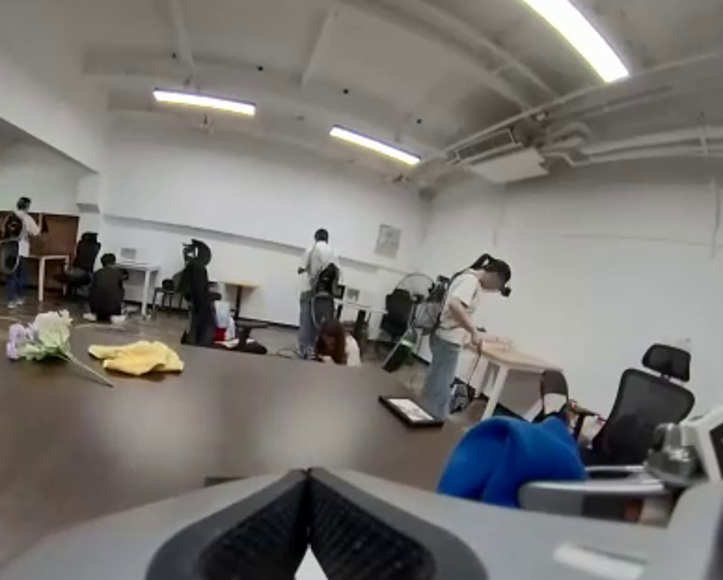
The real-world distance between the point at (x=532, y=222) and the blue cloth @ (x=509, y=461) is approximately 398 cm.
Of the two, the point at (x=504, y=498) and the point at (x=532, y=222), the farther is the point at (x=532, y=222).
Between the point at (x=515, y=394) and the blue cloth @ (x=509, y=461), the object deeper in the scene is the point at (x=515, y=394).
From where the picture was taken, the point at (x=362, y=260) is about 493 cm away.
In the depth comparison of the point at (x=282, y=444) and the point at (x=461, y=247), the closer one is the point at (x=282, y=444).
In this image, the depth of the point at (x=271, y=487) is roughly 8 cm.
